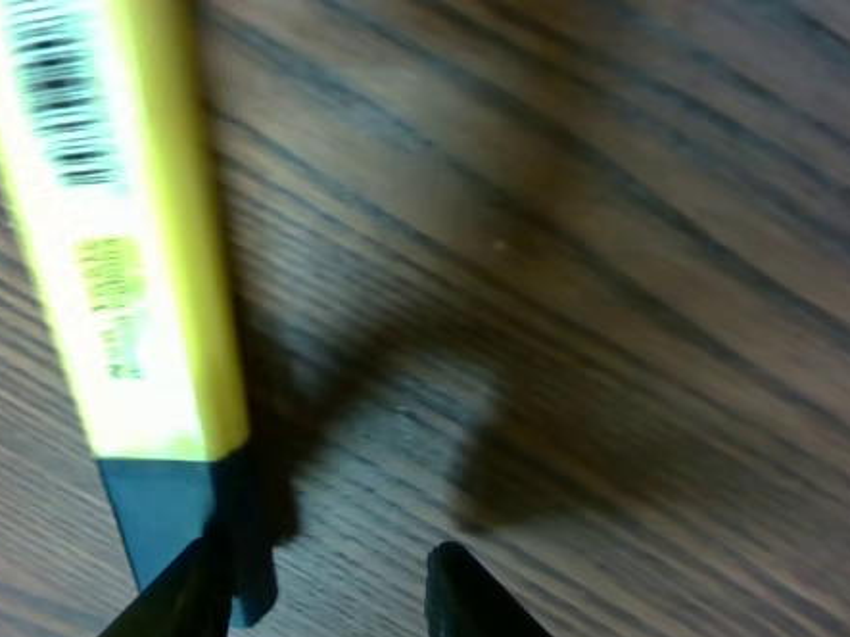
| fingertip-to-yellow-and-blue bar at (81, 68) lateral offset (centimeters) | 3.1 to the left |
| the yellow-and-blue bar at (81, 68) forward offset from the fingertips along the gripper's pointing direction (centimeters) | 1.0 |
| Image-frame vertical shift to point the jaws at the yellow-and-blue bar at (81, 68) | up |
